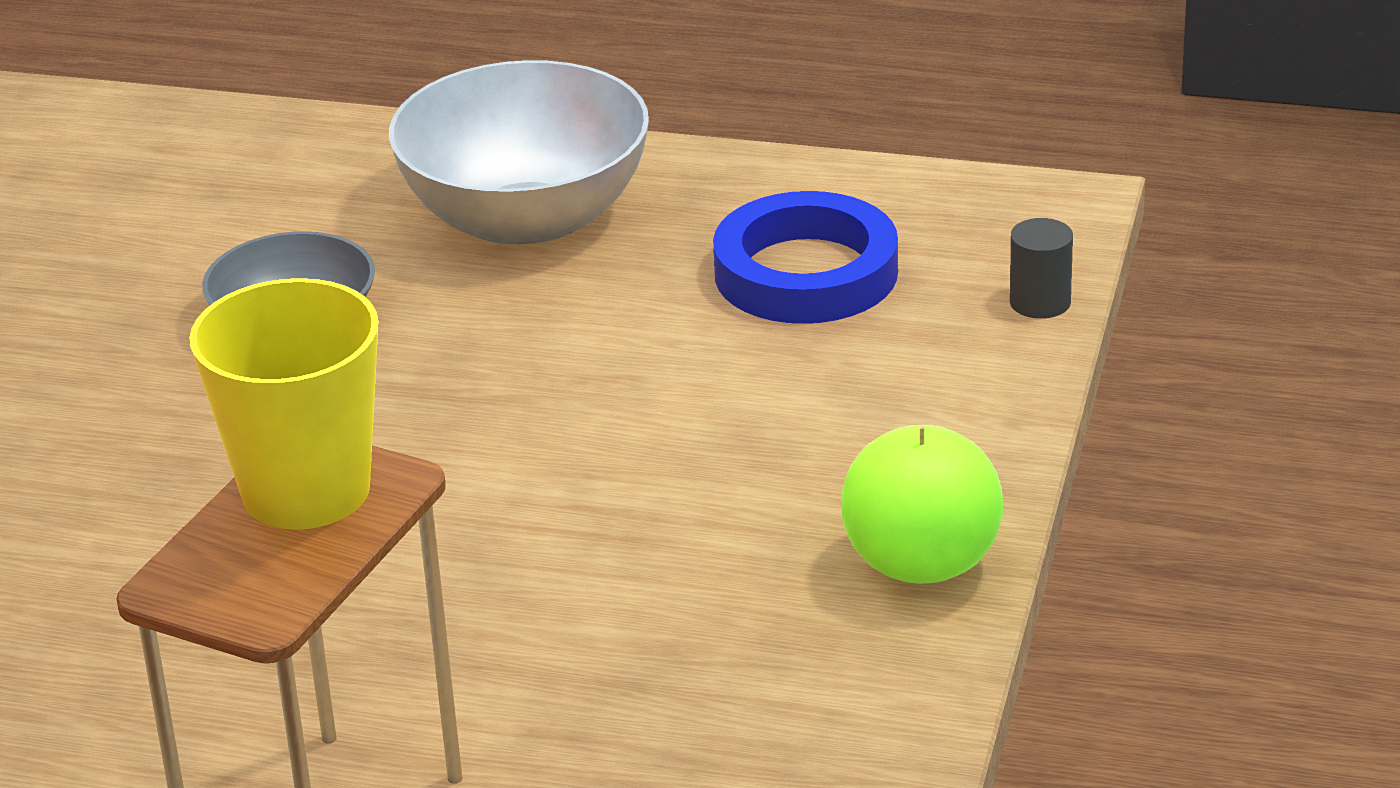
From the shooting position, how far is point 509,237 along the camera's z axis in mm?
1940

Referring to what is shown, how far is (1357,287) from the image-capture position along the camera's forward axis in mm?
3195

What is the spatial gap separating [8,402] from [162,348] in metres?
0.096

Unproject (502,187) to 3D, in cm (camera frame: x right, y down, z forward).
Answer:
(-12.4, -13.0, 202.1)

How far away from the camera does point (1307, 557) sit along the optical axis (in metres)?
2.844

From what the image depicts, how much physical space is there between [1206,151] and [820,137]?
1.353 ft

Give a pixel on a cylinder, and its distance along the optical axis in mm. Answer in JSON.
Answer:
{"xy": [1041, 268], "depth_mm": 1863}

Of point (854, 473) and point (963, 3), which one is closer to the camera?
point (854, 473)

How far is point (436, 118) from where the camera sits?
6.610 ft

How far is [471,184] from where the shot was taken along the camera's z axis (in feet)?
6.626

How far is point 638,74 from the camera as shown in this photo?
11.838 feet

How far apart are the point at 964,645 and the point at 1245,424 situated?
4.679 ft

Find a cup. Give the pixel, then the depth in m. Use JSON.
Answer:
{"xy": [294, 421], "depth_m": 1.397}

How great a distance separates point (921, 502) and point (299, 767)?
0.375 metres

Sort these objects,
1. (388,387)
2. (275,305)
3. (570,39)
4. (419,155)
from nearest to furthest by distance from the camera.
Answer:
(275,305)
(388,387)
(419,155)
(570,39)

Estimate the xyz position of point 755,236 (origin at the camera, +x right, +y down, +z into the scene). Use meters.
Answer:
(0.034, -0.095, 1.946)

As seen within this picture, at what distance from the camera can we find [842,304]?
6.184 feet

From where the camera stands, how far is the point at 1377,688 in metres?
2.695

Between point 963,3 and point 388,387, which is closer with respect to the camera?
point 388,387
